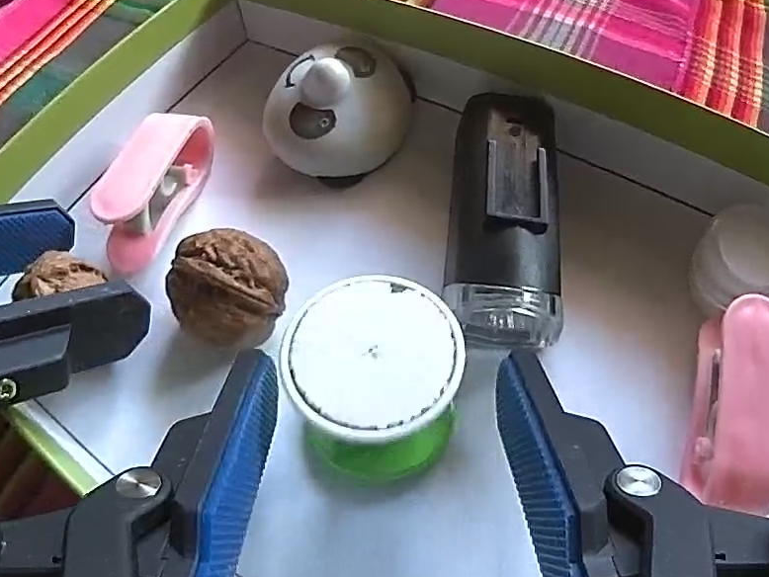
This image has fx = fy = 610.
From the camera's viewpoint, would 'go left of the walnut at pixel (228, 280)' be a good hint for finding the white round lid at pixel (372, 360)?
no
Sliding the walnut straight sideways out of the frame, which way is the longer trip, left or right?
right
